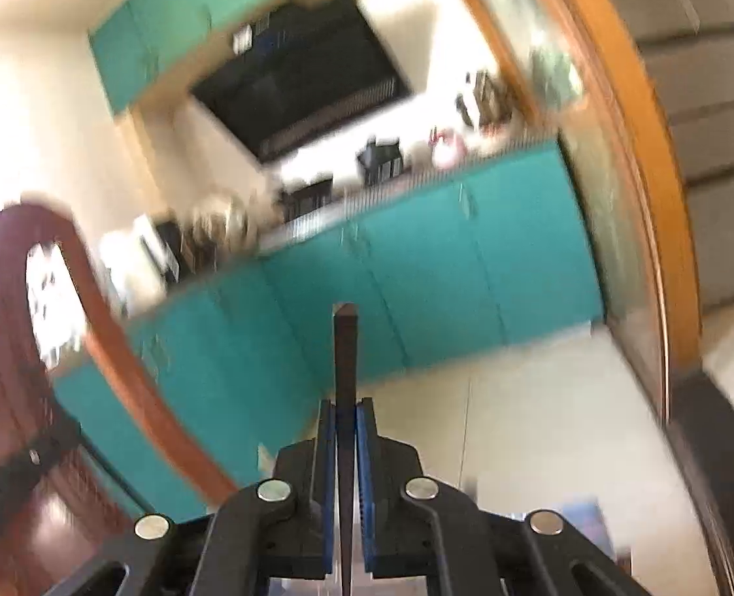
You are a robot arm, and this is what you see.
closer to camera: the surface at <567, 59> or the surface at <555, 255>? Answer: the surface at <567, 59>
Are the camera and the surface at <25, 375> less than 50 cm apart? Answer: yep
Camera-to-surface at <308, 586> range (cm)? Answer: 38.6 cm
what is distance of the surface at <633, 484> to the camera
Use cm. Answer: 73.8 cm
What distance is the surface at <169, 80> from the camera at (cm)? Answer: 160.6 cm
